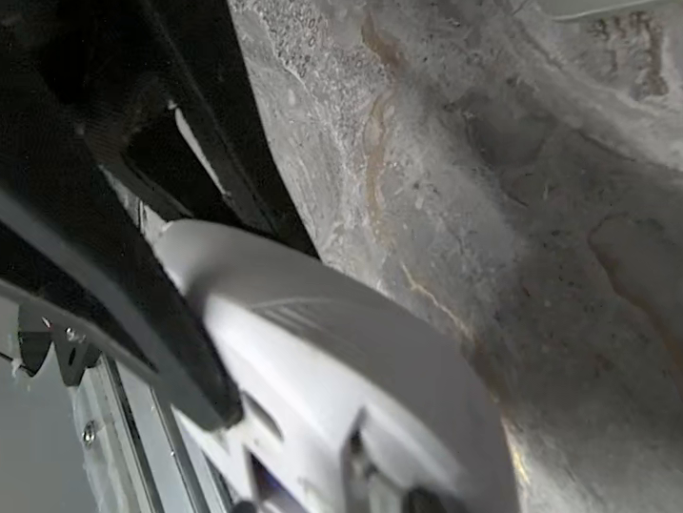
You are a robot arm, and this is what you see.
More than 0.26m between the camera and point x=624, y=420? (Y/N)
N.
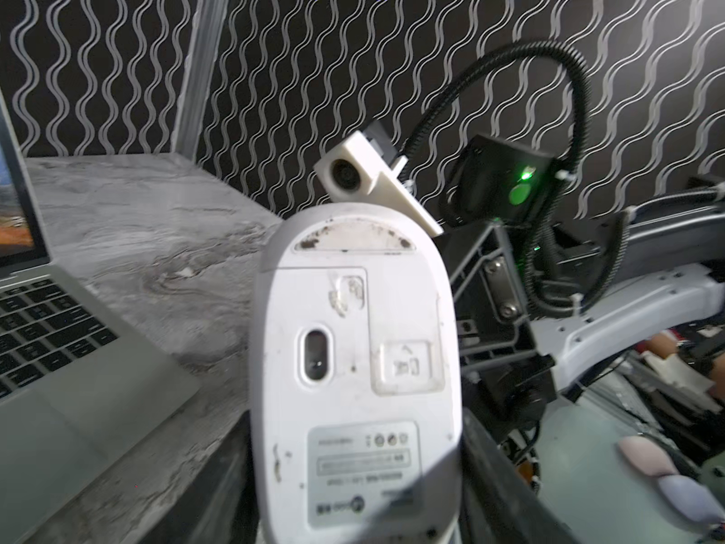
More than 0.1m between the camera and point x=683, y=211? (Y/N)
Y.
